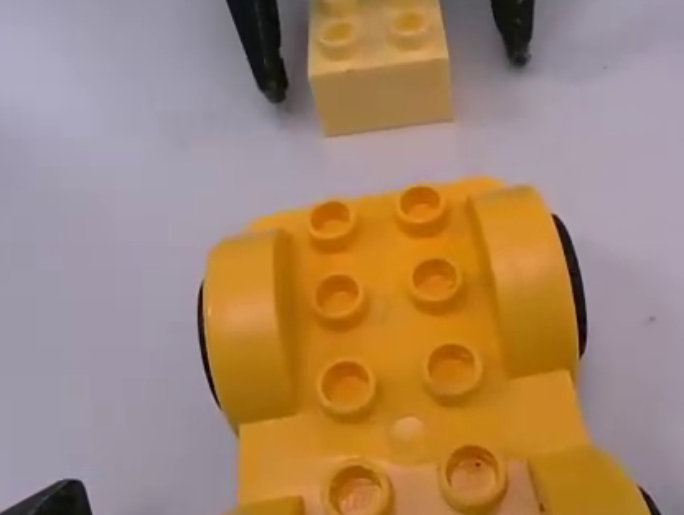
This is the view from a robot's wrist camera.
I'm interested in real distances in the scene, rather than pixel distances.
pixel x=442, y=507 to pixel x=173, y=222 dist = 9.7 cm
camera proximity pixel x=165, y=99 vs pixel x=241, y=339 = pixel x=241, y=339
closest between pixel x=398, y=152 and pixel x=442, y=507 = pixel x=442, y=507
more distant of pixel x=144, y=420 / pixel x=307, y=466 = pixel x=144, y=420
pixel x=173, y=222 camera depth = 15.6 cm
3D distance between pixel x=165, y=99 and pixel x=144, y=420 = 9.4 cm
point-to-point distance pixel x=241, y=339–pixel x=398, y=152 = 7.4 cm
